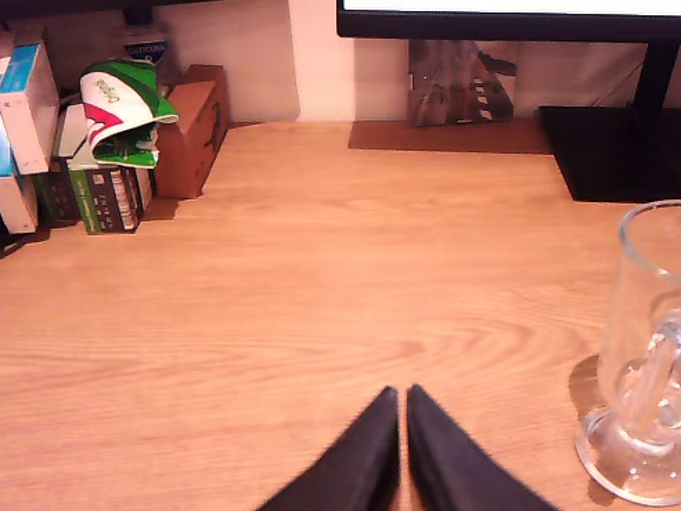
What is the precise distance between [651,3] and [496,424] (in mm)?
316

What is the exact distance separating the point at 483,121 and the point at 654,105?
0.498 ft

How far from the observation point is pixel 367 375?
317 mm

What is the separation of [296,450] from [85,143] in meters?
0.258

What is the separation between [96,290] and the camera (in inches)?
15.06

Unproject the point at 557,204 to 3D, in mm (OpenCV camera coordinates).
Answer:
(163, -39, 462)

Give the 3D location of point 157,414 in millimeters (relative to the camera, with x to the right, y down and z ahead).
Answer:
(-86, 75, 300)

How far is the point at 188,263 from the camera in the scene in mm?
404

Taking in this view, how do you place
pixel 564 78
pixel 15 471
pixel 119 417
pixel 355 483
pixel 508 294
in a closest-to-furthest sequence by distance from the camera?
pixel 355 483
pixel 15 471
pixel 119 417
pixel 508 294
pixel 564 78

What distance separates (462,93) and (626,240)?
1.316ft

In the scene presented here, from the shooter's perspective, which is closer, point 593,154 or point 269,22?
point 593,154

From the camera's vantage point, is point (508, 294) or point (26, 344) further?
point (508, 294)

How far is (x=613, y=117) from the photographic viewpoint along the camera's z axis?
22.76 inches

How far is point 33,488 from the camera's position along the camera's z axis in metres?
0.268

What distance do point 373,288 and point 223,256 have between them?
10.2 cm

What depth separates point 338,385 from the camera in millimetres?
312

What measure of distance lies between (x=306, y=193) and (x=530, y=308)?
20.1 centimetres

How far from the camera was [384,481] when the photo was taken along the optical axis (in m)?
0.101

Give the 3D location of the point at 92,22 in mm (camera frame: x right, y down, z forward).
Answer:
(-204, -192, 543)

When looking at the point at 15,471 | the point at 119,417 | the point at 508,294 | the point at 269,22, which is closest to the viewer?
the point at 15,471

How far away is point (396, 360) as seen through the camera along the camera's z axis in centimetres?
32.7

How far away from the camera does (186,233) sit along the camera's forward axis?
0.436m
